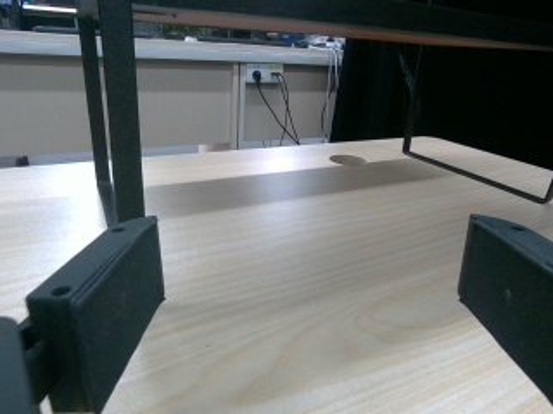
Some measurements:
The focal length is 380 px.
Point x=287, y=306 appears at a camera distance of 19.0 cm.
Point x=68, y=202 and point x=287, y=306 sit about 19.7 cm from each other.
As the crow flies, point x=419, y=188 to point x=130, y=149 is 30.4 cm.
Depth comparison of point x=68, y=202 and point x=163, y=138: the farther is point x=163, y=138.
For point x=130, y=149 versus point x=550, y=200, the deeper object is point x=550, y=200.
